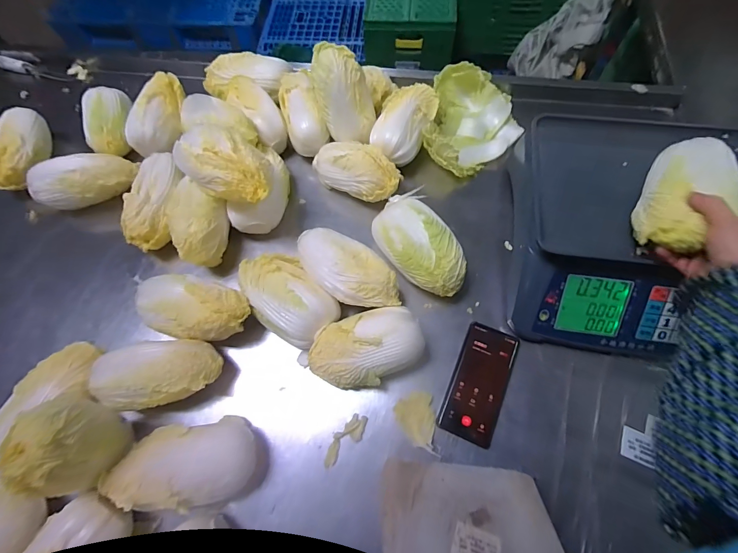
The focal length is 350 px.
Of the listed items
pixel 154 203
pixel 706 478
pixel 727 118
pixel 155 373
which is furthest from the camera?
pixel 727 118

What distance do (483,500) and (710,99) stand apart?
1.357 metres

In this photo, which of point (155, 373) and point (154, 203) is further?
point (154, 203)

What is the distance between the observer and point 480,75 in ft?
2.296

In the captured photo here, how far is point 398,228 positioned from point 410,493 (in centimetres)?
37.6

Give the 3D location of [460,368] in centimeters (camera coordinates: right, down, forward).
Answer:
(13.8, 13.9, 52.5)

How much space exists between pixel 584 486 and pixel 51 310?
2.876 ft

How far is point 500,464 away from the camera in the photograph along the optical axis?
48.7cm

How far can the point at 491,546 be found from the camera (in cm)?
45.1

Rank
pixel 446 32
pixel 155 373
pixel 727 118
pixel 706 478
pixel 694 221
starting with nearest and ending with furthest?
pixel 706 478, pixel 694 221, pixel 155 373, pixel 727 118, pixel 446 32

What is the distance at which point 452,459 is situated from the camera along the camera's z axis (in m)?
0.486

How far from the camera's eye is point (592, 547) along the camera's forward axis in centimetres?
44.8

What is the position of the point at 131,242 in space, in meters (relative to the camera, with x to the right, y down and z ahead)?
(-0.410, -0.059, 0.600)

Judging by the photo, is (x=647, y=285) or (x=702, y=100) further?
(x=702, y=100)

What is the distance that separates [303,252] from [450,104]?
46.0cm

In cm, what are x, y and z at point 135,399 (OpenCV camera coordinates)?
(-31.6, 16.6, 47.1)

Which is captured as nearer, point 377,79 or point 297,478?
point 297,478

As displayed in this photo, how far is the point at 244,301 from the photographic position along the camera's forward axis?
530 mm

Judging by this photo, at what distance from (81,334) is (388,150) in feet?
1.996

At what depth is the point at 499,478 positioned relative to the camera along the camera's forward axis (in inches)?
18.54

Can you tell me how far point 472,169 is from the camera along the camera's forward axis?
2.177ft

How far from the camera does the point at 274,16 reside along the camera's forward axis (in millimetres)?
1995

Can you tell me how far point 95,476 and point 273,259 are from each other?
35.4 cm
